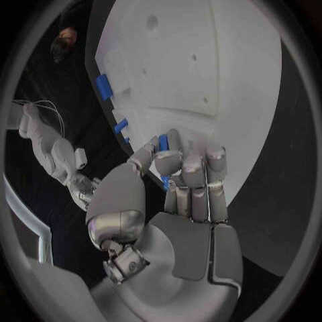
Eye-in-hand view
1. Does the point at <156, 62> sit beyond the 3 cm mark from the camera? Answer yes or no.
yes
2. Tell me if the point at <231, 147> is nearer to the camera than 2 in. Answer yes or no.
no
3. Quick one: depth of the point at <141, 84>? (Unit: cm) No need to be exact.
11 cm
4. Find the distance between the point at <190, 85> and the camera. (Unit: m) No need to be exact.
0.07 m
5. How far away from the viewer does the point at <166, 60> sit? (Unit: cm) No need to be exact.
7 cm
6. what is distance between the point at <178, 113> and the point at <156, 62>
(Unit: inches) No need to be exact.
2 in
